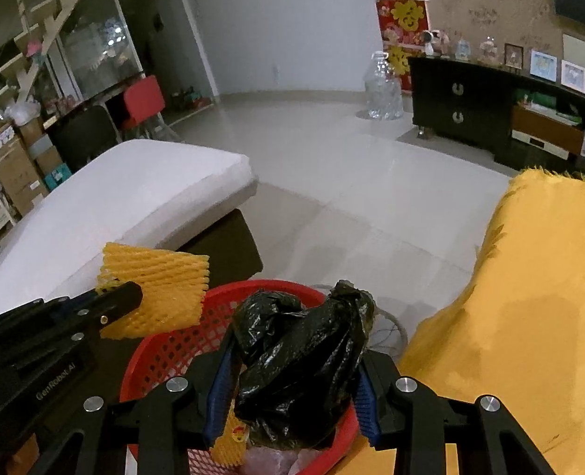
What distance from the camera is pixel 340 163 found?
129.9cm

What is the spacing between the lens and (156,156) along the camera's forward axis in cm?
61.2

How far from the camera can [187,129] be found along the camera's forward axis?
2678mm

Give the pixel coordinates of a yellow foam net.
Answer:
(154, 286)

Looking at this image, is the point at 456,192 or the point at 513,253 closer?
the point at 513,253

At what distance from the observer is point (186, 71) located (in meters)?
3.410

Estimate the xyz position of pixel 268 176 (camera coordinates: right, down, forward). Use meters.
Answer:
(-0.116, -0.292, 1.364)

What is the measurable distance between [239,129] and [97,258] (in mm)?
1938

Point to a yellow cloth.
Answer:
(552, 351)

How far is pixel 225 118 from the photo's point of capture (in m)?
2.511

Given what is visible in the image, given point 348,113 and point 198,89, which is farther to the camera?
point 198,89

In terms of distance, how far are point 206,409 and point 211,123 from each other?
2.845 meters

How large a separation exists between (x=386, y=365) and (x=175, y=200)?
0.428m

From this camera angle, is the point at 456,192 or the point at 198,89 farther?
the point at 198,89

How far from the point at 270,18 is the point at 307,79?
695mm

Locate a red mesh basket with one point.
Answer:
(168,356)

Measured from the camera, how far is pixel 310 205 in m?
1.090

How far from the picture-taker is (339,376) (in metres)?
0.082

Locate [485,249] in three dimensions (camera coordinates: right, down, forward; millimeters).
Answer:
(227, 10, 287)

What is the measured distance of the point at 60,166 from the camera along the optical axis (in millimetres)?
1699

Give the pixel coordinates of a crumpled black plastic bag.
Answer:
(299, 365)
